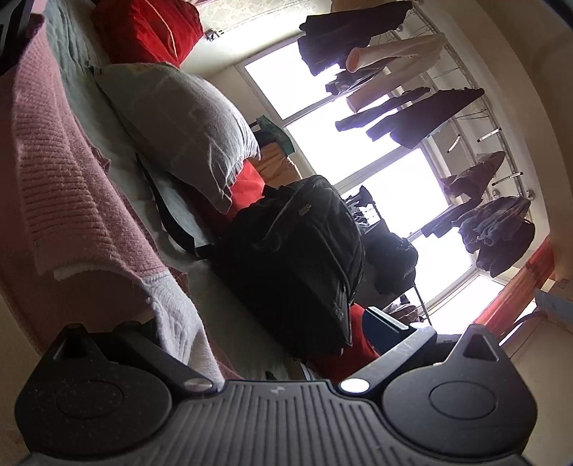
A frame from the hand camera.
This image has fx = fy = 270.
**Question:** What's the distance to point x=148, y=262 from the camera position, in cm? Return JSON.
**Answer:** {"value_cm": 10.9}

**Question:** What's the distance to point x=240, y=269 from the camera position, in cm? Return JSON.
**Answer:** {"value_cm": 46.2}

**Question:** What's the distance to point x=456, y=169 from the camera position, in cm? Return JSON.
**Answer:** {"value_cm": 213.3}

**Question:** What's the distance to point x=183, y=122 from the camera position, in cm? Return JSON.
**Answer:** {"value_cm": 48.0}

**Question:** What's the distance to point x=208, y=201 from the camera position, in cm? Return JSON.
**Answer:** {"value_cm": 55.6}

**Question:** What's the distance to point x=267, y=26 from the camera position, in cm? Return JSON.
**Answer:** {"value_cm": 177.7}

